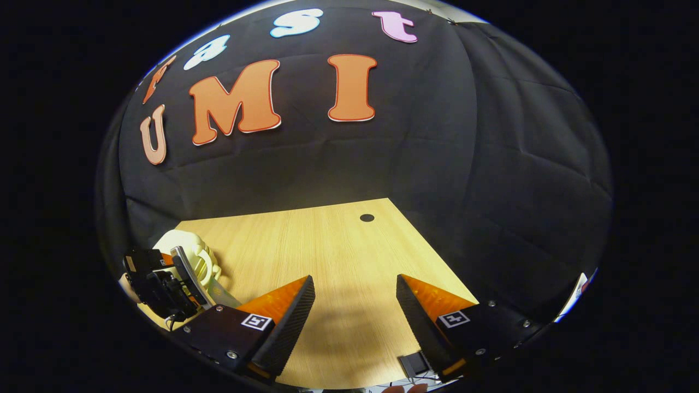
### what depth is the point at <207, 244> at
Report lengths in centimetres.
48.8 cm

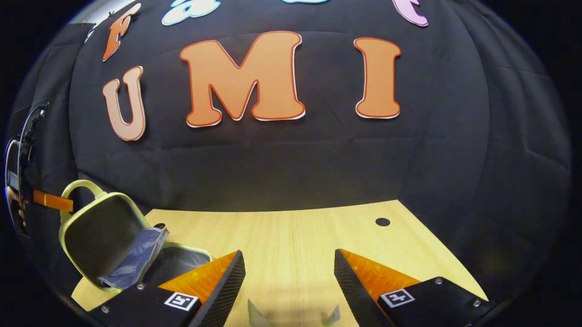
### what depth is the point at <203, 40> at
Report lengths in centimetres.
42.2 cm

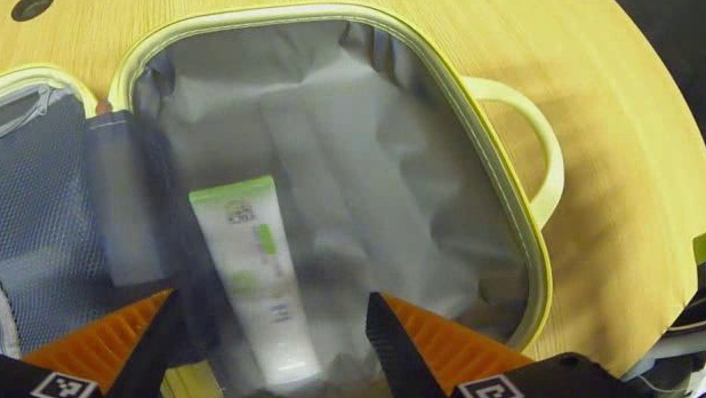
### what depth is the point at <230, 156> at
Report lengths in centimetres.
24.4 cm

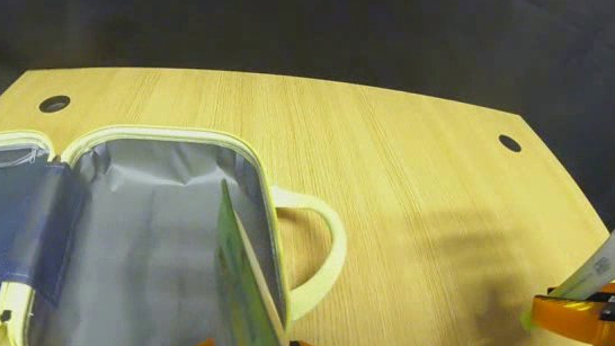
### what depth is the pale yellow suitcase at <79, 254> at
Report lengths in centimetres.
30.5 cm

